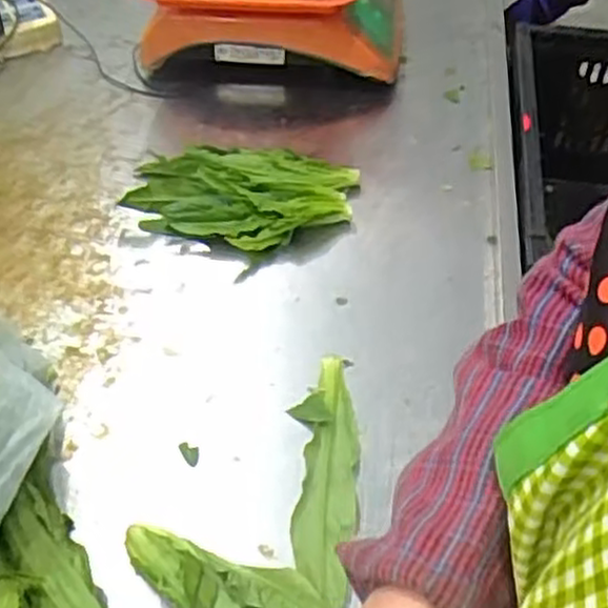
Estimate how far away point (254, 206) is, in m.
0.741
